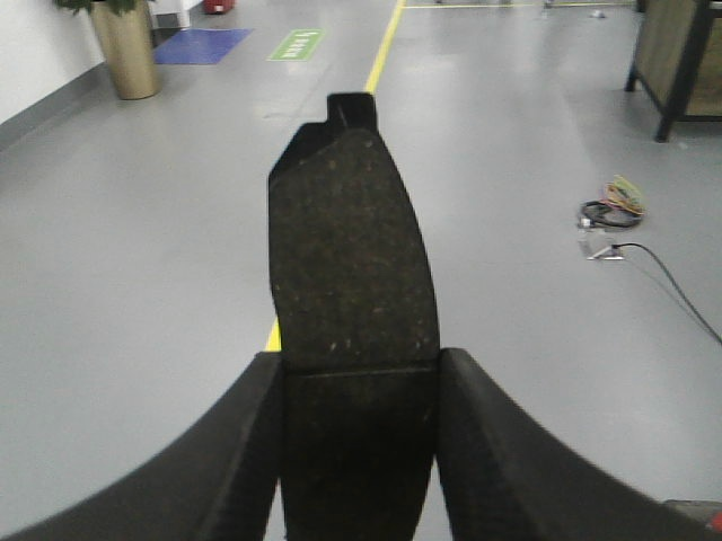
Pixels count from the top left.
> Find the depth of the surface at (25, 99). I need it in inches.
112.6
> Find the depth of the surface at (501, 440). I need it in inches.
3.3
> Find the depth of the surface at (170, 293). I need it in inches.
70.0
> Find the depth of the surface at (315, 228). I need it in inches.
4.5
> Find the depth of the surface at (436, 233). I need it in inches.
78.7
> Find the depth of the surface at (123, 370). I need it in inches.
59.8
